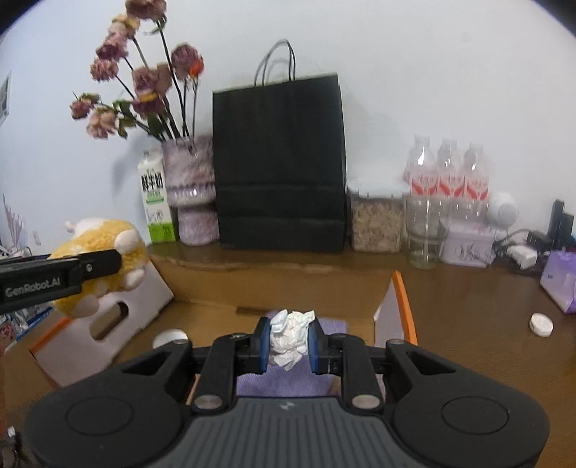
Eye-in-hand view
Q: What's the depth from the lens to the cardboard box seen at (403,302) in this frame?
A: 0.220 meters.
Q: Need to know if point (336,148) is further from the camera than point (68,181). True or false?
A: False.
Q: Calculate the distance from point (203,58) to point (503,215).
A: 0.774 meters.
